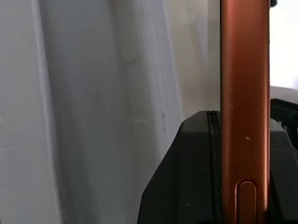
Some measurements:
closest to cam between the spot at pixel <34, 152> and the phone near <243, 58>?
the phone near <243, 58>
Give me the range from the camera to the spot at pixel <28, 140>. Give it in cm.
~10.2 cm
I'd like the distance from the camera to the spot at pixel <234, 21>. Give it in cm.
~5.9 cm
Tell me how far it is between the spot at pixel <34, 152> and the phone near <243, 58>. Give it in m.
~0.070 m
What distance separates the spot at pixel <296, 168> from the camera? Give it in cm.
~6.8 cm
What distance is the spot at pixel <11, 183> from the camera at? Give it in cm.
~10.0 cm
